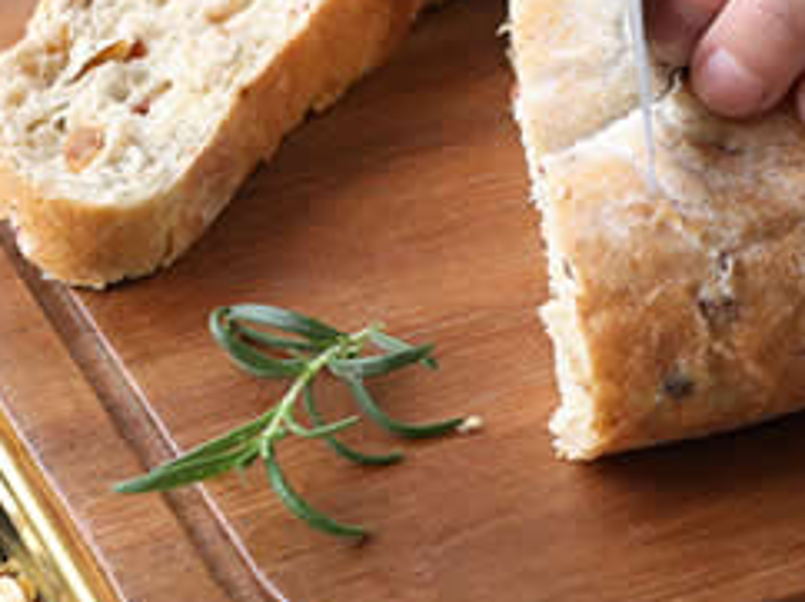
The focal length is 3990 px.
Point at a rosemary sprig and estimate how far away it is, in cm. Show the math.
Position in the image: (297, 404)
Endpoints: (114, 487), (430, 344)
Apparent size = √((430 − 114)² + (487 − 344)²) = 347 px
Actual size ≈ 6.1 cm
Depth = focal length × actual size ÷ apparent size = 3990 × 6.1 ÷ 347 = 70.1 cm
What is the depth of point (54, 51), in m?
0.769
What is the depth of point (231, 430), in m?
0.698
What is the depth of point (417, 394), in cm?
70.6
